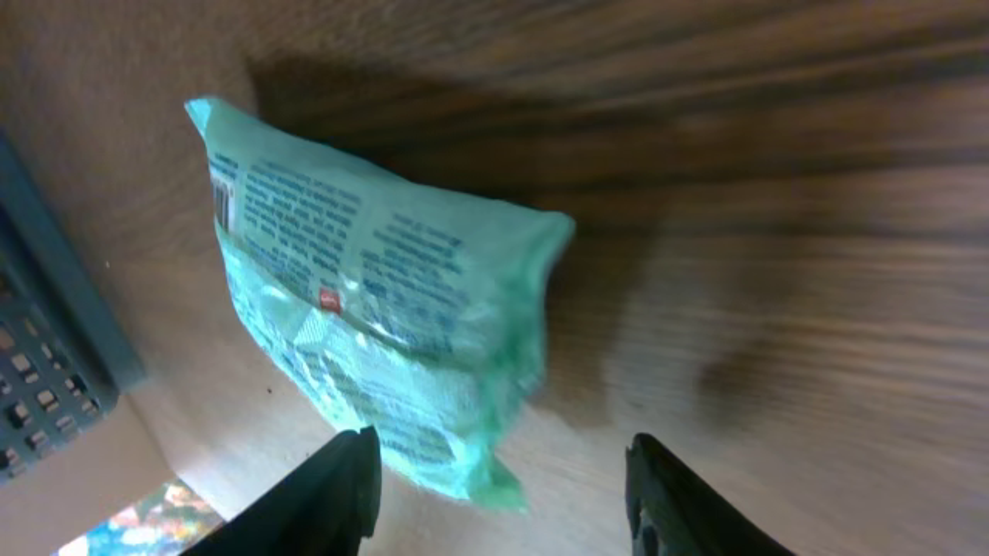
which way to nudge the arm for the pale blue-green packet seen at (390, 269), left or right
left
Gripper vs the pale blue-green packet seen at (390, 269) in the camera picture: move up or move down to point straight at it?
up
